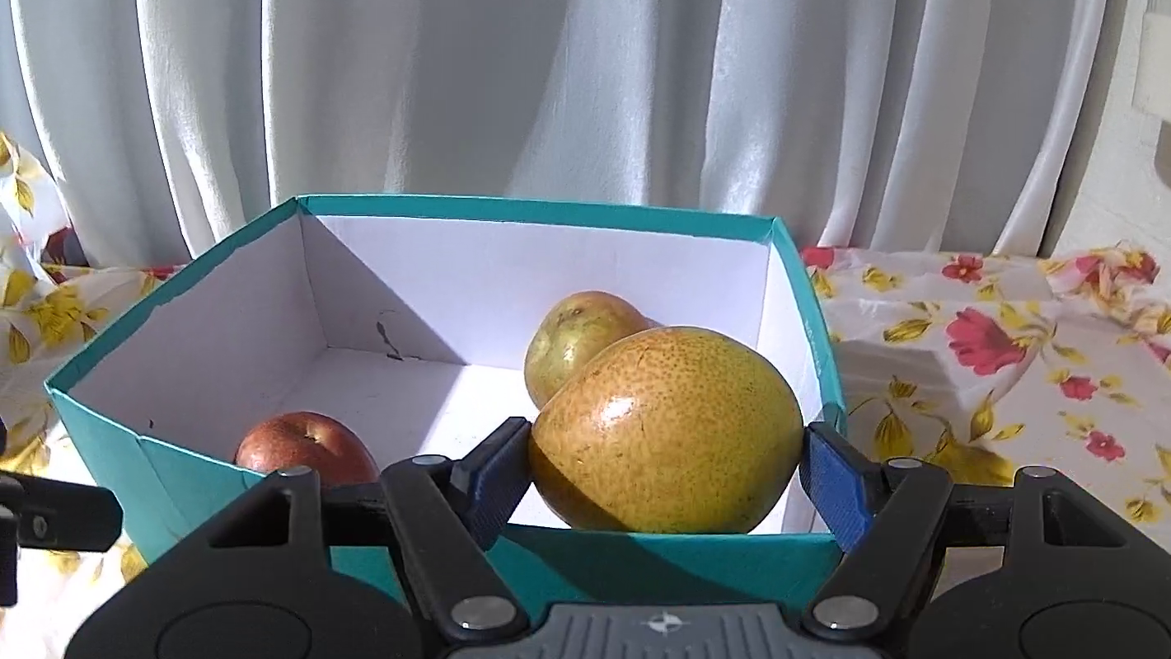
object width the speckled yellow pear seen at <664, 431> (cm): 5.7
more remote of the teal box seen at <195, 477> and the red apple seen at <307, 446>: red apple
